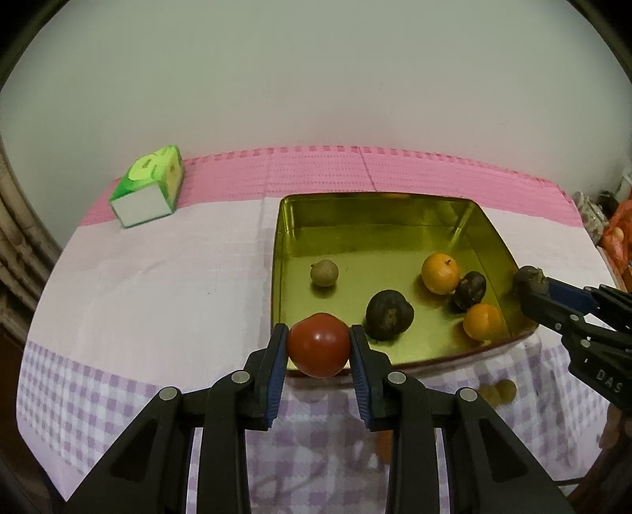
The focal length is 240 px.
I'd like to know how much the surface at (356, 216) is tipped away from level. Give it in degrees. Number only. 90
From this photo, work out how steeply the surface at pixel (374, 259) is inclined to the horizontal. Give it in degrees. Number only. 0
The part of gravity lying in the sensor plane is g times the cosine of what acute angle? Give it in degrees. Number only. 51
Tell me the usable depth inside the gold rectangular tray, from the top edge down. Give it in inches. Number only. 2
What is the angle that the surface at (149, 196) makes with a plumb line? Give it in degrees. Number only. 2
